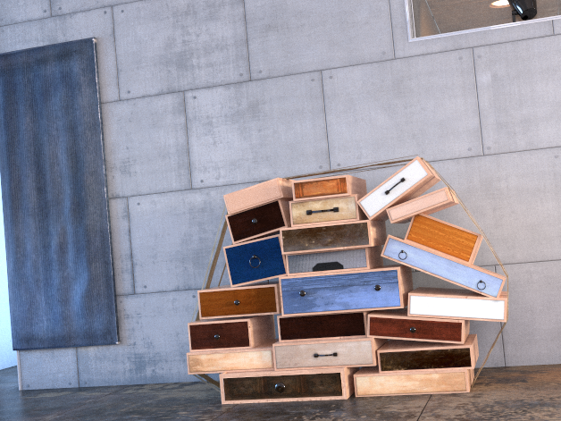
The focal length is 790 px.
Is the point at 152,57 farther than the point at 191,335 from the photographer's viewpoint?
Yes

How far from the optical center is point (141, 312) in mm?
5651

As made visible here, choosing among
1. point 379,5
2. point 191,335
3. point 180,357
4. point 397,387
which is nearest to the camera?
point 397,387

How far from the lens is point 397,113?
5.14 metres

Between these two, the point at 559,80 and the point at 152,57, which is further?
the point at 152,57

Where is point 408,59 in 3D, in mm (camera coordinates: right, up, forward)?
(835, 984, 5121)

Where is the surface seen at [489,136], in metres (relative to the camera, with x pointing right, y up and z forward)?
(1.32, 0.47, 4.96)

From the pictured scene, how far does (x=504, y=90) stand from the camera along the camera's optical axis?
493 centimetres

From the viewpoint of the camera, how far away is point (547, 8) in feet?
16.3

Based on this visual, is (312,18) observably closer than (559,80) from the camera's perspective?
No

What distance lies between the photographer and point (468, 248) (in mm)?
4321

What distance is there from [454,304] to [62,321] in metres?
2.95

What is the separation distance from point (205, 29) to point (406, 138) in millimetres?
1631

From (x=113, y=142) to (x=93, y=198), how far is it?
16.9 inches

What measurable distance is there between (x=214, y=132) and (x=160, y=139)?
415 mm

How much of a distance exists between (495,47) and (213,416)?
282cm

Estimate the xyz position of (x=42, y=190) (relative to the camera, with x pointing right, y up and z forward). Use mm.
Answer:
(-1743, 145, 5874)

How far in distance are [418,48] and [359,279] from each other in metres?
1.65

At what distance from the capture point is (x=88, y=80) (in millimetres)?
5779

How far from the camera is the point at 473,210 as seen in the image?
4.98m

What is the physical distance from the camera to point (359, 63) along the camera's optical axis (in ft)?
17.1

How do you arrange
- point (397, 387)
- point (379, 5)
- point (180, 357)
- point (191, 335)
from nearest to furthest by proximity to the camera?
point (397, 387), point (191, 335), point (379, 5), point (180, 357)

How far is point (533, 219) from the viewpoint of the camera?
4.87 meters
